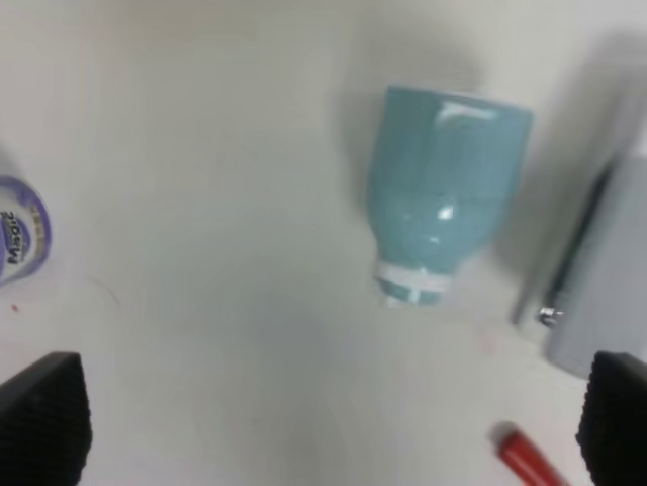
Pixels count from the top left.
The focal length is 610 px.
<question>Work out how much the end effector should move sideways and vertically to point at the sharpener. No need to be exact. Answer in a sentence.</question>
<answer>Aligning the claw with the sharpener in the gripper's own frame takes 4 centimeters right and 1 centimeter up.</answer>
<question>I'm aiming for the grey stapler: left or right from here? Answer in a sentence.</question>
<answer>To bring the tool in line with the grey stapler, nudge it right.</answer>
